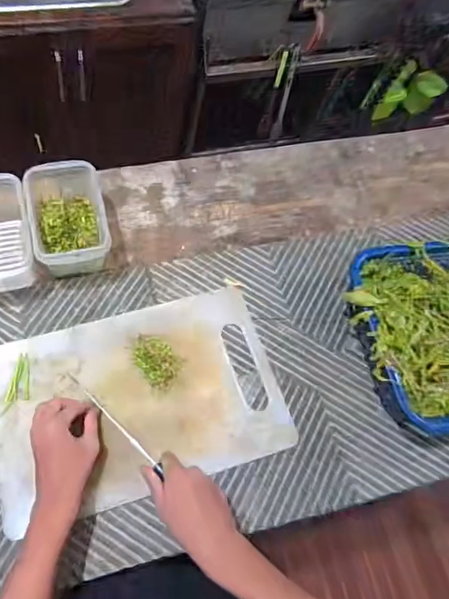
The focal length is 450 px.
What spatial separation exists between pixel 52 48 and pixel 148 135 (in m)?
0.346

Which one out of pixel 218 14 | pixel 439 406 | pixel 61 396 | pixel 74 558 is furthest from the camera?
pixel 218 14

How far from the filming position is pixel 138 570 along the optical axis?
1.795 feet

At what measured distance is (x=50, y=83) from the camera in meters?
1.111

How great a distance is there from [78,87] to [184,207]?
0.642 m

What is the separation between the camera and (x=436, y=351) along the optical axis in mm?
687

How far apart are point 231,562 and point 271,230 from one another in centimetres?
49.1

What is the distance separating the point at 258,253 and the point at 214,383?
232mm

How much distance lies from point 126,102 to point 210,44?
273mm

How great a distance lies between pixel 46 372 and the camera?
0.593 meters

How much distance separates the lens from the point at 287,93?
52.67 inches

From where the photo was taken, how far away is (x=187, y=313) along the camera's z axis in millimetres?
668

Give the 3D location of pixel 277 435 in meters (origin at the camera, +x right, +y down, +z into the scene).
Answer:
(0.067, 0.187, 0.637)

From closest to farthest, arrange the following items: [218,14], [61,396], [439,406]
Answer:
[61,396] → [439,406] → [218,14]

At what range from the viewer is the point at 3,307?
61.9 cm

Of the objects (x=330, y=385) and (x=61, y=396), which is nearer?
(x=61, y=396)

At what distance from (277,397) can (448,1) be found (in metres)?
1.703

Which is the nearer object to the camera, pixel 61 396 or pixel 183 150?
pixel 61 396

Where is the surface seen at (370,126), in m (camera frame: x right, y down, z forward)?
(0.491, -0.603, 1.646)

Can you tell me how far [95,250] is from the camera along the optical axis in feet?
1.975

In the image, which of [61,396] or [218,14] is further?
[218,14]

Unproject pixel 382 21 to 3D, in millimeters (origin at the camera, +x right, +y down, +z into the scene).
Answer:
(435, -794, 1347)

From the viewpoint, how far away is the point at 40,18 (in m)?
1.026
